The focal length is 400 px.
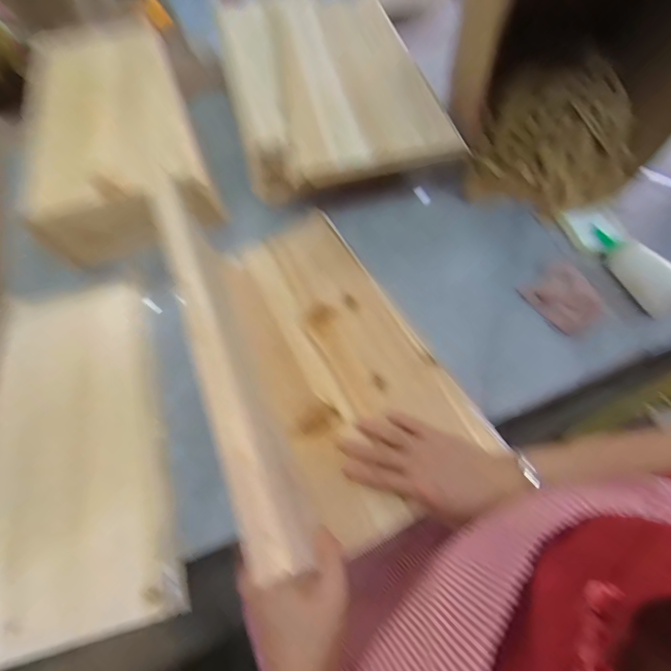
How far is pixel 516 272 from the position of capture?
1.995ft

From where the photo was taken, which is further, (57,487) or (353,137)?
(353,137)

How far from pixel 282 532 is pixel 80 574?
1.120 ft

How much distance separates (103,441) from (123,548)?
0.125 meters

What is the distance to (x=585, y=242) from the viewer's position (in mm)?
579

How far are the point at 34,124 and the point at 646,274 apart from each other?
0.949 m

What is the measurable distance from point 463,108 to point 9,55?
2.720 feet

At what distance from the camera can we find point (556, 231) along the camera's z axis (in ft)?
1.959

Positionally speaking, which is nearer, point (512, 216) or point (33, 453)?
point (33, 453)

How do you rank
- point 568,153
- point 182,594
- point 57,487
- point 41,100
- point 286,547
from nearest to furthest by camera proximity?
point 286,547
point 182,594
point 57,487
point 568,153
point 41,100

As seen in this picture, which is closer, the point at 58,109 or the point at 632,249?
the point at 632,249

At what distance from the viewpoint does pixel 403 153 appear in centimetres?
53.5

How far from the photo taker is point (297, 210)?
62.8 centimetres

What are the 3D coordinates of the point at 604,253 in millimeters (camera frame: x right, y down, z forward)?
(389, -120, 563)

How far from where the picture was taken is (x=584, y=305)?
498 mm

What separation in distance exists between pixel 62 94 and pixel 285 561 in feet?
2.640

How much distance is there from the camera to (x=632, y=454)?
35.9cm

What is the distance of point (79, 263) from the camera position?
1.927 ft

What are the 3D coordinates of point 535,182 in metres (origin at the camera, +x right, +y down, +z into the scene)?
(0.323, -0.247, 0.629)

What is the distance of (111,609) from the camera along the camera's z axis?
0.427 metres

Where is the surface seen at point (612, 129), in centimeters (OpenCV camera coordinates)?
(41.1, -30.6, 57.2)

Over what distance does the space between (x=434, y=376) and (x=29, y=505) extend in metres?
0.496

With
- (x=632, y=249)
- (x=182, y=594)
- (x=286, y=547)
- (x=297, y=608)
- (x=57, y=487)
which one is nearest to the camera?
(x=286, y=547)
